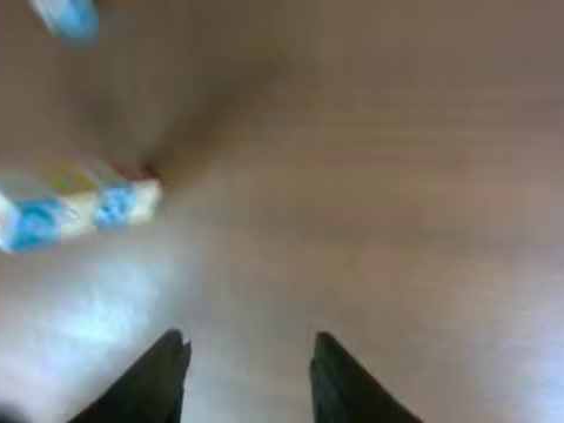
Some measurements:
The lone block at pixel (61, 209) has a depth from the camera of 7.5 inches.
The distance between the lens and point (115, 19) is 10.4 inches.
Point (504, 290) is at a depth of 7.8 inches.
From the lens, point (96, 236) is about 12.1 inches away.
